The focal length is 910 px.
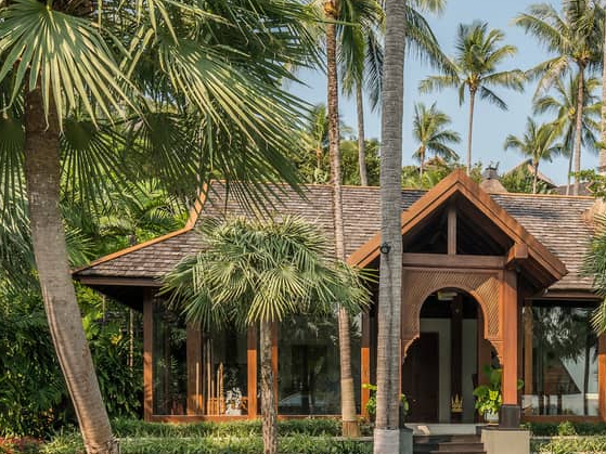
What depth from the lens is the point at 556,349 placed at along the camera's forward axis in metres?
19.8

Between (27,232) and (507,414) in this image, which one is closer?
(27,232)

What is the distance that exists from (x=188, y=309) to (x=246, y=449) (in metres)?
3.80

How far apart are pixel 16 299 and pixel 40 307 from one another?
497mm

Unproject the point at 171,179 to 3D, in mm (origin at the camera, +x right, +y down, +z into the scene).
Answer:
(-825, -306, 6284)

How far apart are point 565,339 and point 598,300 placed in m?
1.26

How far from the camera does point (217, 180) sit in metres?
6.42

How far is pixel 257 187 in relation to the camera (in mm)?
6111

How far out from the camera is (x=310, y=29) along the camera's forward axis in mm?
6623

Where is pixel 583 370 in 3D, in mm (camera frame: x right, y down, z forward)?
(6324, 3245, 19691)

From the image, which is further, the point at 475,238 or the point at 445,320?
the point at 445,320

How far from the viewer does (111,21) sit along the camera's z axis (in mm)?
5723

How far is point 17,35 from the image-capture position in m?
5.00

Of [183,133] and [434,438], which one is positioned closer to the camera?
[183,133]

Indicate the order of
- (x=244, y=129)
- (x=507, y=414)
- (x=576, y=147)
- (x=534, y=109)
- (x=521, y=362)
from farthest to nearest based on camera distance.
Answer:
(x=534, y=109)
(x=576, y=147)
(x=521, y=362)
(x=507, y=414)
(x=244, y=129)

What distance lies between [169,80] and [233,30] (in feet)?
2.32

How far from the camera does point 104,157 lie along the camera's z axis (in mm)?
6668

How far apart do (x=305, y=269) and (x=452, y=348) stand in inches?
348

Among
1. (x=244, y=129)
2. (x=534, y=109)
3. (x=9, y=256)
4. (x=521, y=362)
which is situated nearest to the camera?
(x=244, y=129)

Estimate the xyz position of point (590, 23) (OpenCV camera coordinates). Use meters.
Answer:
(12.52, -8.97, 38.53)

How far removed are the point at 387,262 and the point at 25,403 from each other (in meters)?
11.1

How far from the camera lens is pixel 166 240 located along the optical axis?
20314mm

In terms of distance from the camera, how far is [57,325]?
5.70 meters
